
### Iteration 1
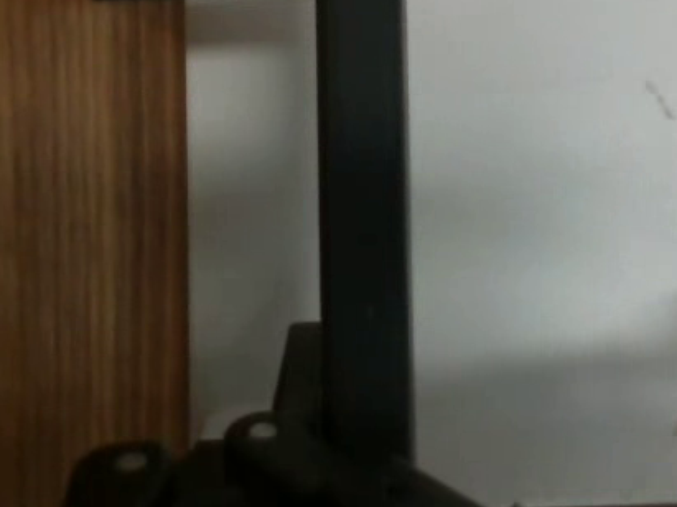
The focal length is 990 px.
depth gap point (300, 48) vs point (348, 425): 8.5cm.

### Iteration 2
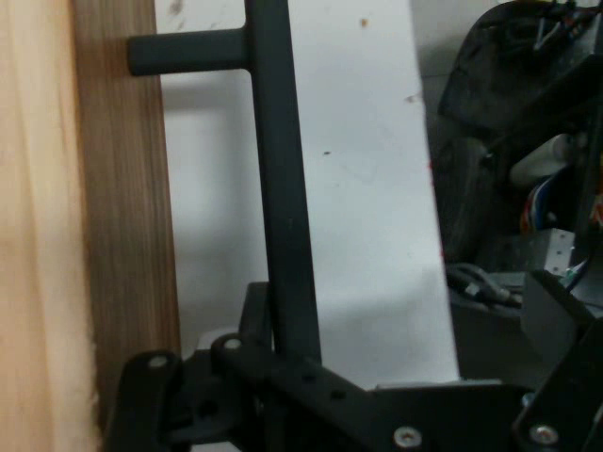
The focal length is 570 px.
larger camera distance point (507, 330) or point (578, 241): Point (507, 330).
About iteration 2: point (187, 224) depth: 25.3cm.
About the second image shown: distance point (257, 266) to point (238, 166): 4.6cm.
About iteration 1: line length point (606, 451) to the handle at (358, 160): 10.3cm.
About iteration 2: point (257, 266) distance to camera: 25.0cm.
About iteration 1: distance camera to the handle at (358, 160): 15.0cm.
